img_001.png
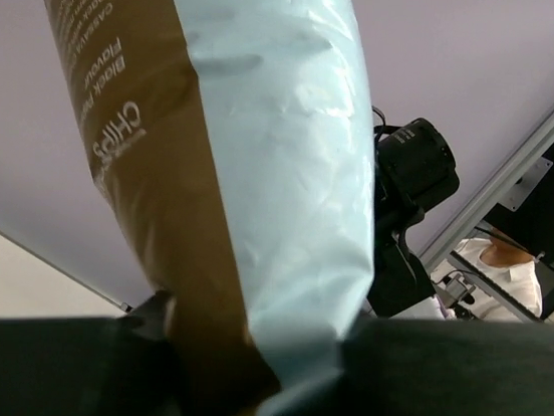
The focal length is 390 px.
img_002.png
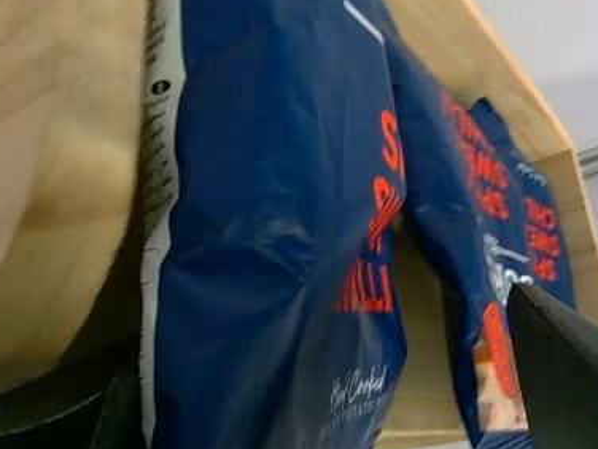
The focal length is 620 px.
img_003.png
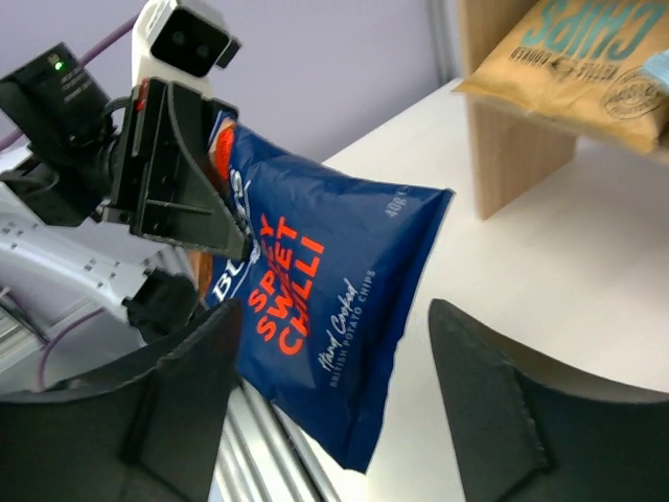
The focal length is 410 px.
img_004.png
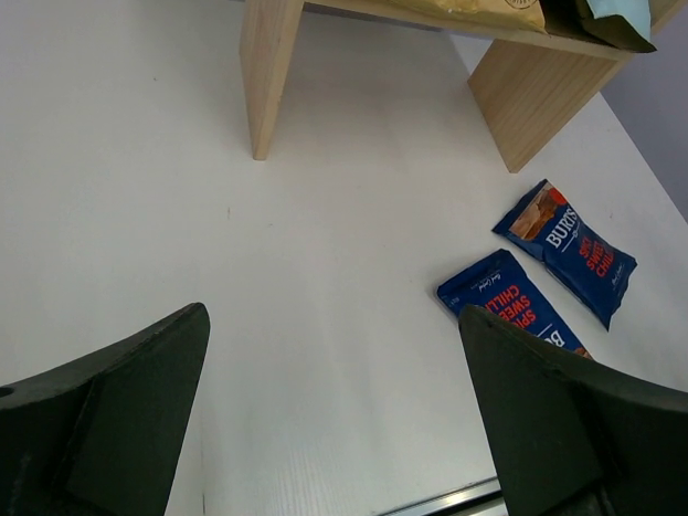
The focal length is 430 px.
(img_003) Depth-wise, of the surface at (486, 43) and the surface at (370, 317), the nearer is the surface at (370, 317).
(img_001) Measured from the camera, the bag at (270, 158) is 7.5 cm away.
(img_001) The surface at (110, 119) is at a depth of 8.6 cm.
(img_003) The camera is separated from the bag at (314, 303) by 17.3 cm.
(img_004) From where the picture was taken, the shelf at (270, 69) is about 42.0 cm away.
